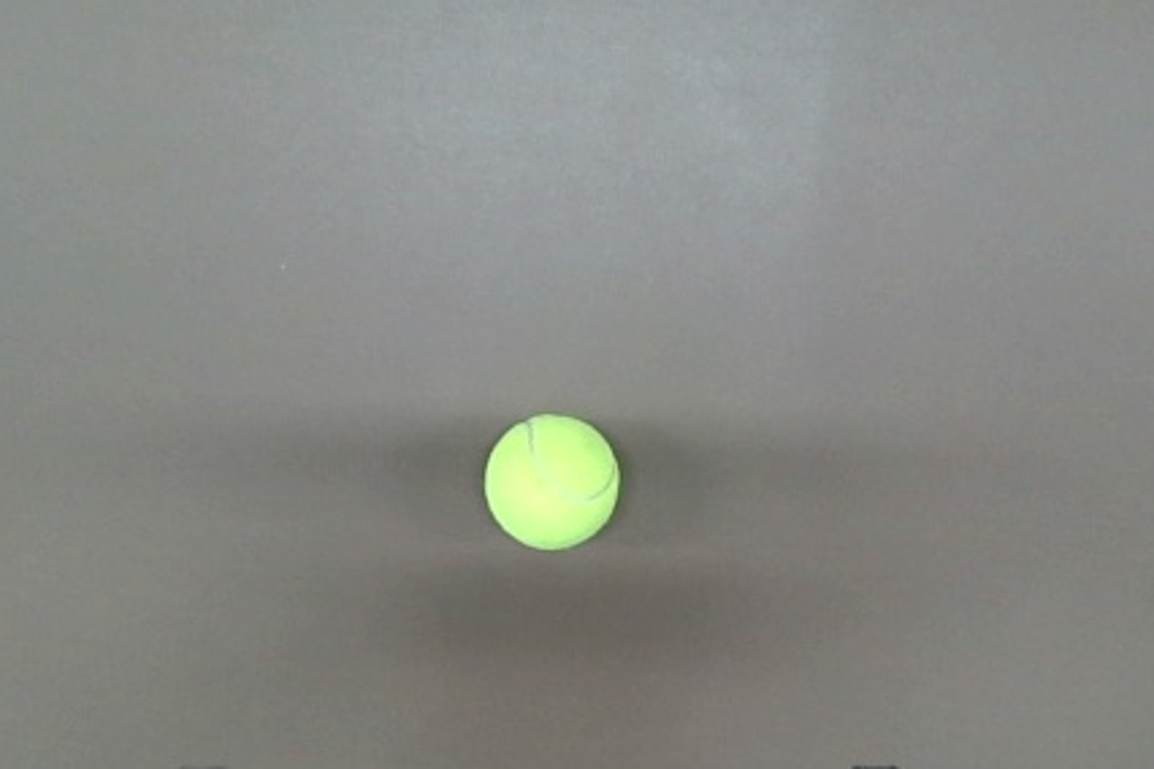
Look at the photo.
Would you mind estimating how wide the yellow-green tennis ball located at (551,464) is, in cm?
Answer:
5.9
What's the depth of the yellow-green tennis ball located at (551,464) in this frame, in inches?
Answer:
18.2
